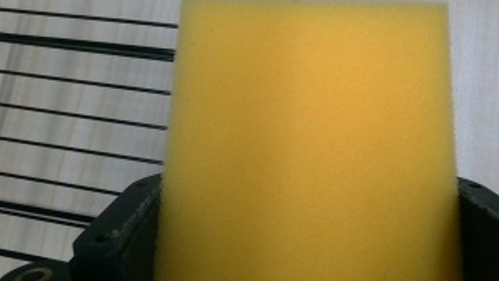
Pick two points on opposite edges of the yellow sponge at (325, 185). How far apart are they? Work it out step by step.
Actual span ≈ 6.7 cm
Edge pixels: (164, 185), (454, 185)
Span in the image = 454 − 164 = 290 px
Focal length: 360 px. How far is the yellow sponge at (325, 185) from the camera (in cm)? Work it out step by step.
Depth = focal length × actual span ÷ span in the image = 360 × 6.7 ÷ 290 = 8.3 cm
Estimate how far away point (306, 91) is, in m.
0.082
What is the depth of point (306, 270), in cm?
7.8
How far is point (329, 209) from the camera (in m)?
0.079
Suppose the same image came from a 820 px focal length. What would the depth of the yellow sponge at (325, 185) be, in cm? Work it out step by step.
Depth = focal length × actual span ÷ span in the image = 820 × 6.7 ÷ 290 = 18.9 cm
